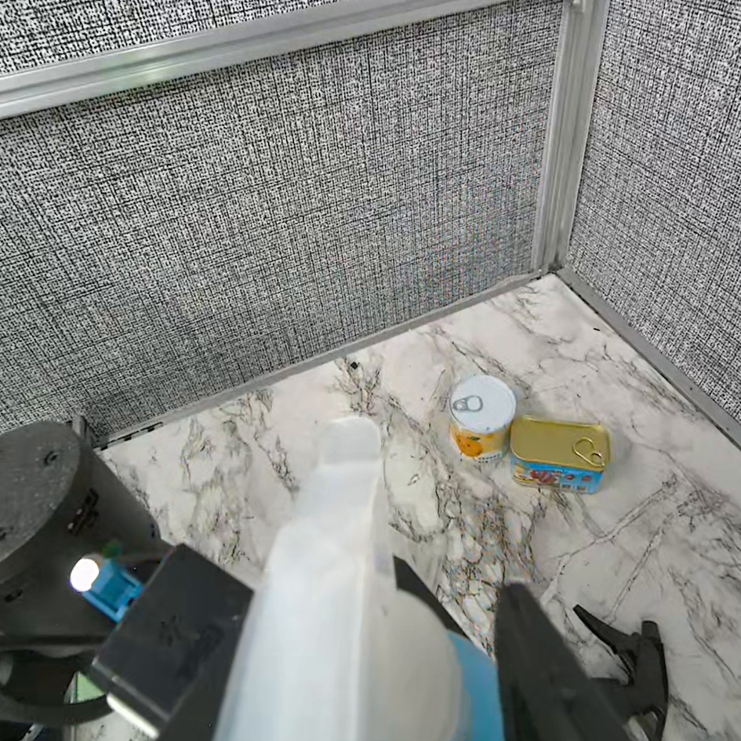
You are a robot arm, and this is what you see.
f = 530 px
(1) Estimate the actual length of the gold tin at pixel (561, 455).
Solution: Approx. 102 millimeters.
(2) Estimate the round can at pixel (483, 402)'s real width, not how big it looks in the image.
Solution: Approx. 69 millimeters.
